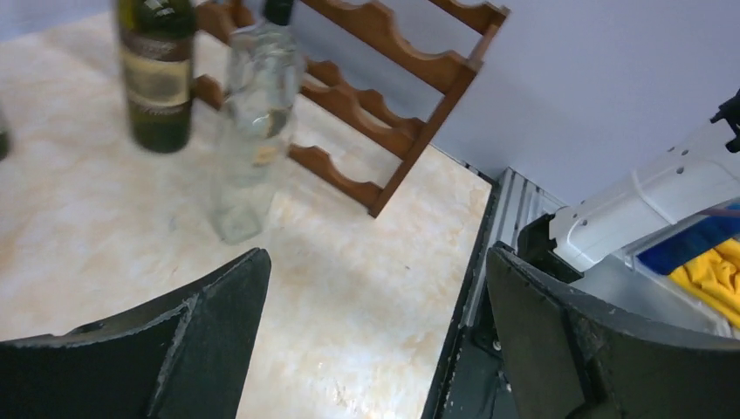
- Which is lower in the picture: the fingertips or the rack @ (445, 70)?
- The fingertips
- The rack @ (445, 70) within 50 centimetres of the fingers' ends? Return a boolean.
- True
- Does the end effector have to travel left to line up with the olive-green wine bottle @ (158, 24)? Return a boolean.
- True
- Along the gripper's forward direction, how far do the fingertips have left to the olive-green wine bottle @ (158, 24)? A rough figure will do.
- 28 centimetres
